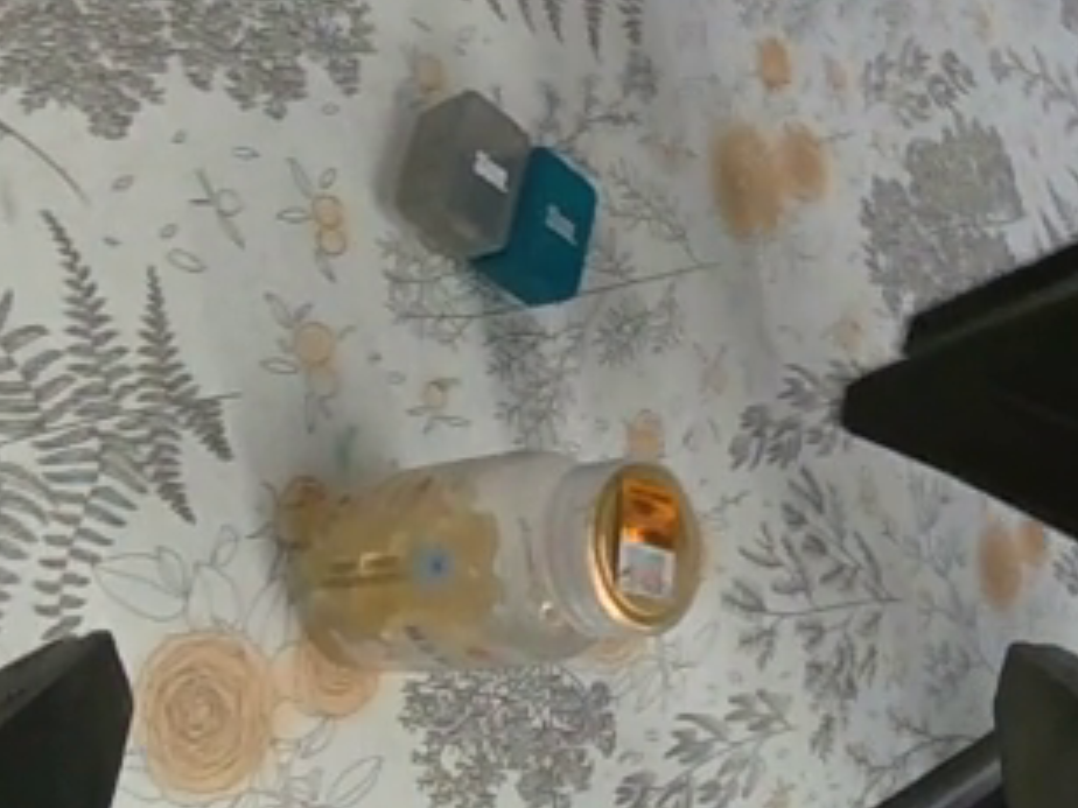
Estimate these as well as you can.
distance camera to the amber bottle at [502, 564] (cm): 33.1
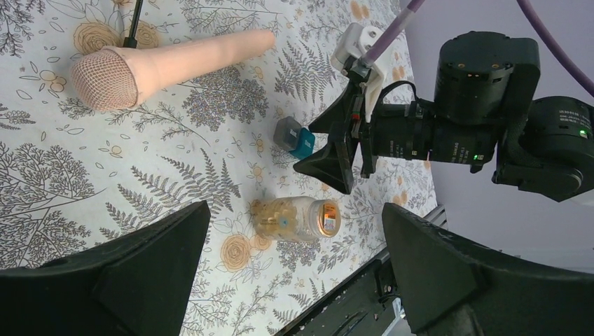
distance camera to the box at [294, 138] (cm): 39.5
